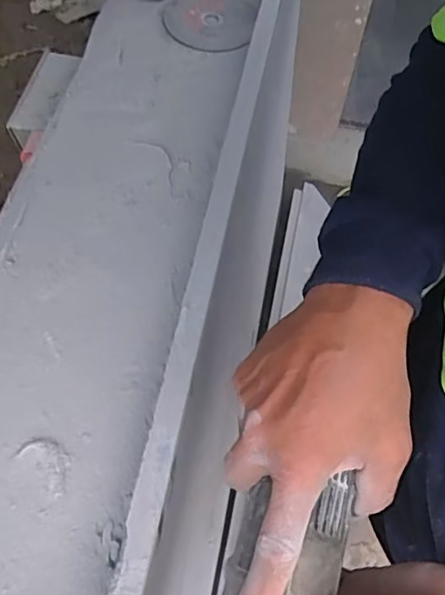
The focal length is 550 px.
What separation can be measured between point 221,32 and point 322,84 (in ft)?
2.731

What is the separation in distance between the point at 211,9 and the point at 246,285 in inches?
40.07

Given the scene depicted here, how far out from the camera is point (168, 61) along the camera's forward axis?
1.838 feet

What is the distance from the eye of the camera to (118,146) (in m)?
0.508

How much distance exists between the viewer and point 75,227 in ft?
1.541

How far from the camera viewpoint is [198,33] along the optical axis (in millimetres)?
580

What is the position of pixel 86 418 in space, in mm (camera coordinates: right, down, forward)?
(-92, 81, 395)

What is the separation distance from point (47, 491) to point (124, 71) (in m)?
0.393

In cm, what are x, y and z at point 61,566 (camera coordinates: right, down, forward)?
(-9.5, 16.0, 35.7)

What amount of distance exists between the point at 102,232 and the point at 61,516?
216 millimetres

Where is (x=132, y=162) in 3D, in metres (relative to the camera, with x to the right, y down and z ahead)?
(-0.081, -0.123, 0.498)

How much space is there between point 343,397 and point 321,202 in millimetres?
1277

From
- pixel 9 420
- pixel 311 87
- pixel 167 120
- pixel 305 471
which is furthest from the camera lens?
pixel 311 87

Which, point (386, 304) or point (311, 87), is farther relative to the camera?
point (311, 87)

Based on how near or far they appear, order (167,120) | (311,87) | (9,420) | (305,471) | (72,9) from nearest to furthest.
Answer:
1. (305,471)
2. (9,420)
3. (167,120)
4. (72,9)
5. (311,87)

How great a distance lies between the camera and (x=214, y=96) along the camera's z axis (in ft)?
1.775

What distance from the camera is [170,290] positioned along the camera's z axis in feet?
1.445

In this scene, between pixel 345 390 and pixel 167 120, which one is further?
pixel 167 120

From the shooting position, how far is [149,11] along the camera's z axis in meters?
0.599

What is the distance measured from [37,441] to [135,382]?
0.238 feet

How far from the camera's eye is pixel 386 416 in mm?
275

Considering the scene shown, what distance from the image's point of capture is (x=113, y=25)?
0.575 m

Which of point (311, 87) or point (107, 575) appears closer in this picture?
point (107, 575)
